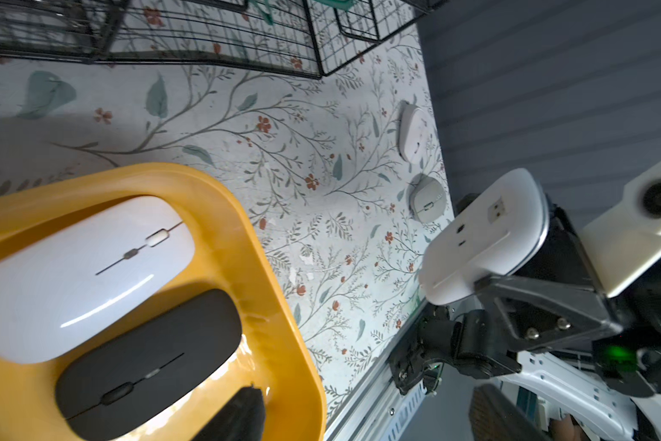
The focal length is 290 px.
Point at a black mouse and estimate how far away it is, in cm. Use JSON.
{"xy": [149, 362], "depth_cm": 18.3}
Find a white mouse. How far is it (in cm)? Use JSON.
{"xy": [74, 273], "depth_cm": 16.0}
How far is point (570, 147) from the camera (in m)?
0.532
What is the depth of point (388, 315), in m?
0.429
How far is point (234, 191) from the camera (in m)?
0.259
